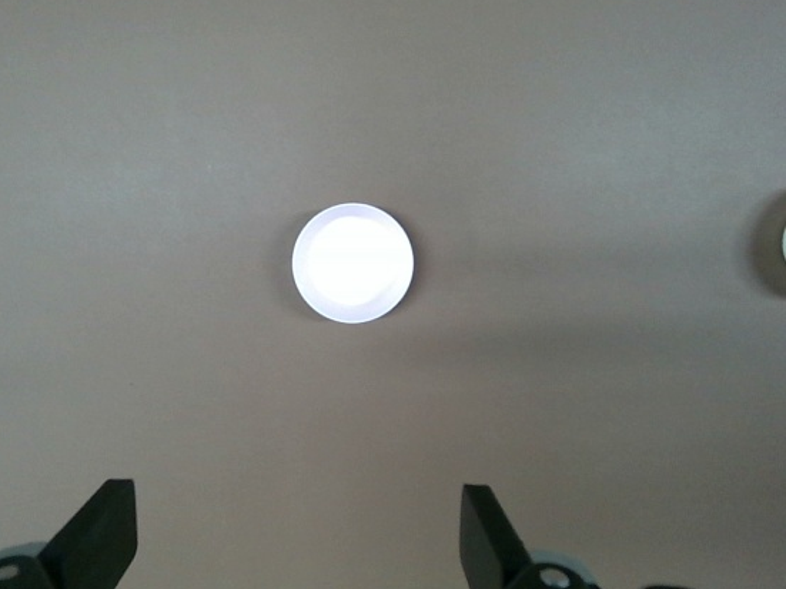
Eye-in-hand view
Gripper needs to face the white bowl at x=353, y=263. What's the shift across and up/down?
3.0 cm right, 7.1 cm up.
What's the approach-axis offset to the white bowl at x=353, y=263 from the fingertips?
43.2 cm.
